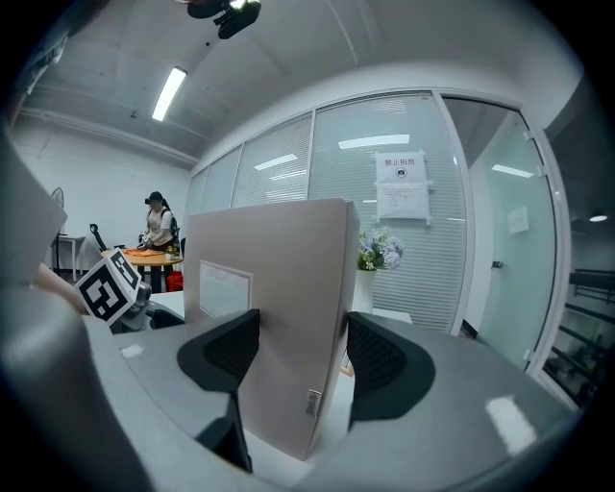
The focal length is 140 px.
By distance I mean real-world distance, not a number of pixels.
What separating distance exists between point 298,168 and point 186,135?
3.438 meters

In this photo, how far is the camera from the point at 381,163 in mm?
832

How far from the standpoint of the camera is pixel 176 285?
0.878 metres

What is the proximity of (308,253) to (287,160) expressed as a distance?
1383 mm

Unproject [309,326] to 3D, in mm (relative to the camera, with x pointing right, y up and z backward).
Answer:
(2, -47, -75)

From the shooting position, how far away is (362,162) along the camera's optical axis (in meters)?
0.897

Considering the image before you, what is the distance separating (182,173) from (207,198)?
1657mm

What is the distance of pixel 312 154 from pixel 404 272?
1.101 m

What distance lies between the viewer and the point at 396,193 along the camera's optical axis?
2.578 ft

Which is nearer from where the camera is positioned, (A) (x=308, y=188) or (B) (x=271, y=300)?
(B) (x=271, y=300)

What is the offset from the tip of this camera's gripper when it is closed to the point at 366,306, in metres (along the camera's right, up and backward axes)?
(0.171, -0.121, -0.255)

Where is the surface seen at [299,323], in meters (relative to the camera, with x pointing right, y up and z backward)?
(-0.004, -0.047, -0.077)

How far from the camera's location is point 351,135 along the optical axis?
94.3cm

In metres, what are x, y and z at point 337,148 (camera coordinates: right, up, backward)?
(0.241, 0.719, -0.992)

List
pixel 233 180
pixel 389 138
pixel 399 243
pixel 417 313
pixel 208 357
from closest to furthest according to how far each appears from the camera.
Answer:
pixel 208 357, pixel 399 243, pixel 417 313, pixel 389 138, pixel 233 180

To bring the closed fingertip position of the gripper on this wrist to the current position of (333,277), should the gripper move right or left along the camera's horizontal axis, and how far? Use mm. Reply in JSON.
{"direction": "right", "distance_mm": 21}

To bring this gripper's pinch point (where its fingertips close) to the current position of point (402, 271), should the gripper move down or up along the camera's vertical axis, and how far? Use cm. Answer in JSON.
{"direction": "down", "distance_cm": 12.0}

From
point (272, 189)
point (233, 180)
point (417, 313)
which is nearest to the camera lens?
point (417, 313)

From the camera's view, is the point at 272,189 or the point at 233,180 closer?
the point at 272,189

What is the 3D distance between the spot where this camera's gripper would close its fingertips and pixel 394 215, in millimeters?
896

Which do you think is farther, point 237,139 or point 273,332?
point 237,139

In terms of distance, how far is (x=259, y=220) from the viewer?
94 millimetres

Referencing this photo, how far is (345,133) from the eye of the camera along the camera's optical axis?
966 millimetres

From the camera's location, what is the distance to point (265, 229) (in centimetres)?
9.1

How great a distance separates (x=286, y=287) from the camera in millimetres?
82

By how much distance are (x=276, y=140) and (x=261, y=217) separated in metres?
1.659
